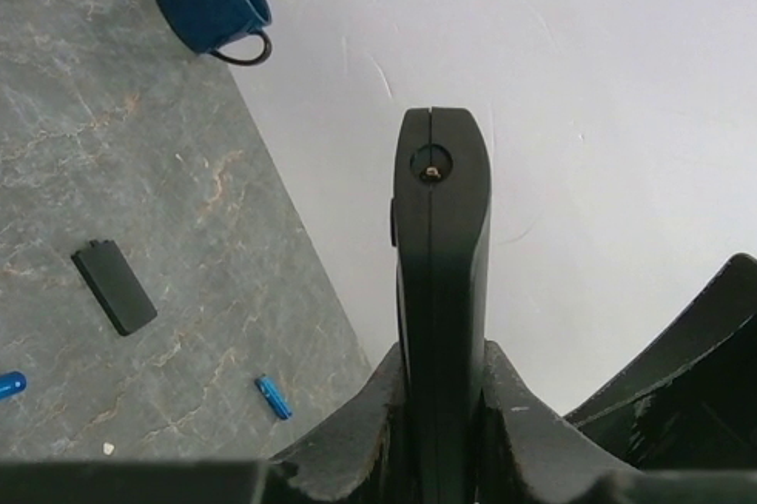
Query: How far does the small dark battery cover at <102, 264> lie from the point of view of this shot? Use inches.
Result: 14.3
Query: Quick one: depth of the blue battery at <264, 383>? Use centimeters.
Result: 49.2
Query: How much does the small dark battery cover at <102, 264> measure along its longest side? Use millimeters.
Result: 58
